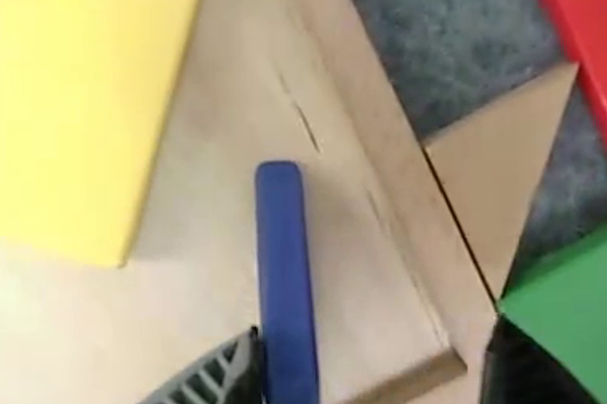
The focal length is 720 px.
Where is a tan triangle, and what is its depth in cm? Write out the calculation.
Pixel: (490, 156)
Endpoints: (427, 144), (537, 182)
Span in the image = √((537 − 427)² + (182 − 144)²) = 116 px
Actual span ≈ 2.5 cm
Depth = focal length × actual span ÷ span in the image = 720 × 2.5 ÷ 116 = 15.5 cm
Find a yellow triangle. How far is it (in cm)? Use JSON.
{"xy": [10, 124], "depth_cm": 12.9}
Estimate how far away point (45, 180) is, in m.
0.133
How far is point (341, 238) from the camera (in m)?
0.150
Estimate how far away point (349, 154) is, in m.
0.146
